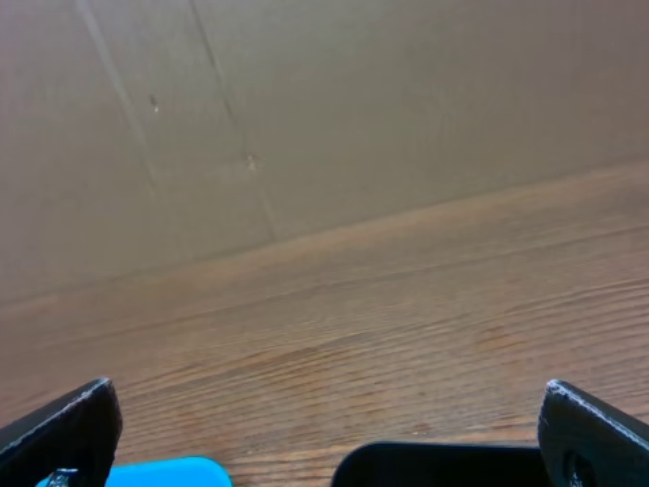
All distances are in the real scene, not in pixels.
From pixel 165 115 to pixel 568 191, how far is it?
1.761 feet

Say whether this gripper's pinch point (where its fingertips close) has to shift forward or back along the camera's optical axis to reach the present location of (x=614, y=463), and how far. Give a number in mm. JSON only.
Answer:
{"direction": "back", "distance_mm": 25}

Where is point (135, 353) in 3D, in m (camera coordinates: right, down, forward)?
(-0.212, 0.124, 0.494)

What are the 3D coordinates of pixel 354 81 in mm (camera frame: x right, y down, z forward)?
(39, -207, 560)

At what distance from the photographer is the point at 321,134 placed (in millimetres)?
592

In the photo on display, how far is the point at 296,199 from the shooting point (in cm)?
63.4

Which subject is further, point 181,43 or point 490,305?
point 181,43

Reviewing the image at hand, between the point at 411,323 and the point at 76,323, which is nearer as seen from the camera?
the point at 411,323

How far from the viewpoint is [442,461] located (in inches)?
9.24

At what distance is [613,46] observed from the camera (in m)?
0.516

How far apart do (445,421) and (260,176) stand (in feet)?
1.403

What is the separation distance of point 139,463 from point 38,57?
537 mm

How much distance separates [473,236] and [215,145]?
36.4 cm

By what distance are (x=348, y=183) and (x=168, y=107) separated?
0.266 m

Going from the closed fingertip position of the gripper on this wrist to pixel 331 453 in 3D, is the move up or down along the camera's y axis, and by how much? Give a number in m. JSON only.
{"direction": "down", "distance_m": 0.111}

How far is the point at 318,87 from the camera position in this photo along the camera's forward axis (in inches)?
22.29

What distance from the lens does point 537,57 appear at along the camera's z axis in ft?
1.733

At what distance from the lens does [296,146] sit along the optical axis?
23.69 inches

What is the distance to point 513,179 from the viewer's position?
0.594m

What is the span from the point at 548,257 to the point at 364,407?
0.243 meters

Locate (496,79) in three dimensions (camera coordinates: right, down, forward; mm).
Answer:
(216, -206, 543)

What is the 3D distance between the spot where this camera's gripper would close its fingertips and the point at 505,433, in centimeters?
23.4

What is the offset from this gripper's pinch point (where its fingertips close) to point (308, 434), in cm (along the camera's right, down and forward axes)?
(-1.2, 10.7, 22.8)

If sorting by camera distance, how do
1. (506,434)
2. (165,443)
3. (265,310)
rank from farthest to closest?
(265,310), (165,443), (506,434)

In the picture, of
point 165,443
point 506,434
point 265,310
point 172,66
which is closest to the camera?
point 506,434

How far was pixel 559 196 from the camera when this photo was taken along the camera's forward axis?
535mm
